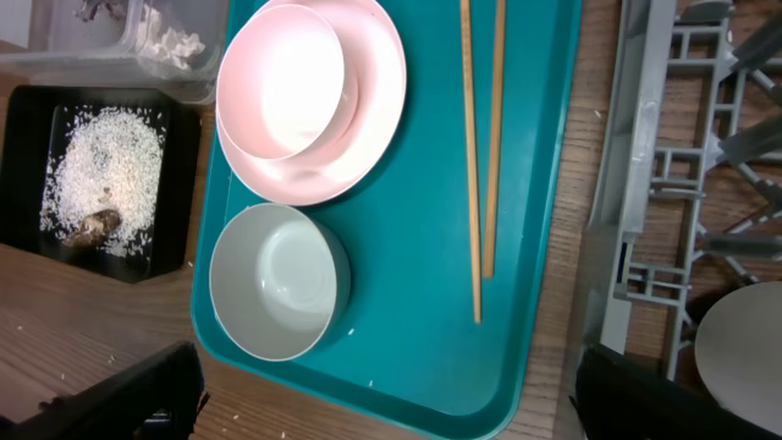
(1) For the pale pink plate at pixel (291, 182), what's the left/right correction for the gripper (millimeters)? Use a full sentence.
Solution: Lining my fingers up with the pale pink plate at pixel (291, 182) takes a sideways move of 85 millimeters to the left.
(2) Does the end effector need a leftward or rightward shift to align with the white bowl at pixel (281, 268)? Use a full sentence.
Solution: To line up with the white bowl at pixel (281, 268), the gripper must shift left.
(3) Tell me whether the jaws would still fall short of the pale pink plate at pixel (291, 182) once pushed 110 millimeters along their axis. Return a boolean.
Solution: true
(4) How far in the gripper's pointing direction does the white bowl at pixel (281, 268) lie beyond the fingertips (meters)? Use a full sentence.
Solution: The forward offset of the white bowl at pixel (281, 268) from the gripper's fingertips along the gripper's axis is 0.228 meters.
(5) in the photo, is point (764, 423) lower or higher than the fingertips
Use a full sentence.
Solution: In the photo, point (764, 423) appears lower than the fingertips.
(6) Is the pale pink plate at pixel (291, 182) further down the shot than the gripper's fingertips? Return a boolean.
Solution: False.
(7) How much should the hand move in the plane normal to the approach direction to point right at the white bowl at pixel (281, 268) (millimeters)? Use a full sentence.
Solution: To center the white bowl at pixel (281, 268) on the tool axis, the gripper moves 95 millimeters to the left and 115 millimeters down.
